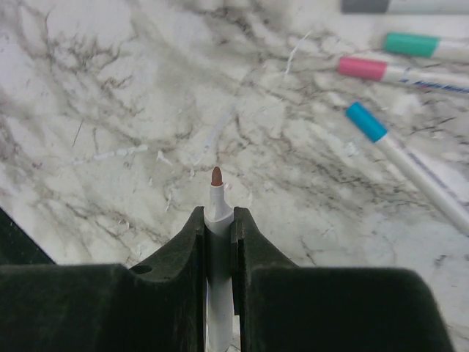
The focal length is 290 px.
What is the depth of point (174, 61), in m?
0.247
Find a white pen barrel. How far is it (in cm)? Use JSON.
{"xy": [407, 163], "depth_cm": 20.0}
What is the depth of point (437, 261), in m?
0.201
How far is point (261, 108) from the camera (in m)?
0.228
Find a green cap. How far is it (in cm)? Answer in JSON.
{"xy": [409, 44], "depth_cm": 18.6}
